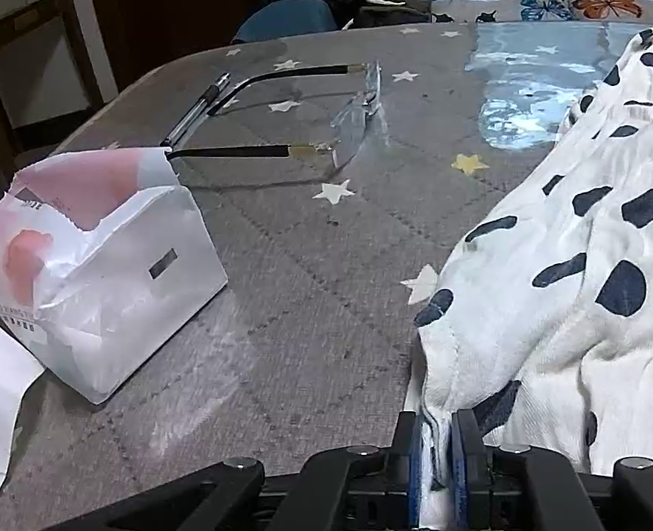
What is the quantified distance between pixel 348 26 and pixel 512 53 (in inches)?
43.66

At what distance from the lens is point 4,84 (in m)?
2.608

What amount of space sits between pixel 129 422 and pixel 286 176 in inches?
6.92

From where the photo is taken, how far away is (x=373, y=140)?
13.49 inches

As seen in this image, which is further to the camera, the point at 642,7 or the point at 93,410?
the point at 642,7

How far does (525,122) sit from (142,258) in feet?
0.814

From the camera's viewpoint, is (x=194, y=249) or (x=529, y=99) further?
(x=529, y=99)

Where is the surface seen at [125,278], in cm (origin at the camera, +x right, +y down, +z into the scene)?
(-7.6, 0.4, 20.0)

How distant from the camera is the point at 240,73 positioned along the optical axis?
1.712ft

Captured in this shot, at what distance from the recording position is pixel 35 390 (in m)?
0.222

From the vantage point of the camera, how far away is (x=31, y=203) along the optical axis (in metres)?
0.215

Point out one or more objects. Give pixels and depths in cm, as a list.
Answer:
- pen (199, 109): 44.4 cm
- grey star-patterned table (295, 287): 24.1 cm

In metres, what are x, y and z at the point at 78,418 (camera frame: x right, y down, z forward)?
(-0.102, 0.059, 0.204)

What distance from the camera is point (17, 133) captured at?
9.197 feet

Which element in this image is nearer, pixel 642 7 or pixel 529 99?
pixel 529 99

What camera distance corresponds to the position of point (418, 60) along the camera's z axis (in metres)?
0.458

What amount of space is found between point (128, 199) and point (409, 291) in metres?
0.119

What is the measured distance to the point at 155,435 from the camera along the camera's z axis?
0.191 m
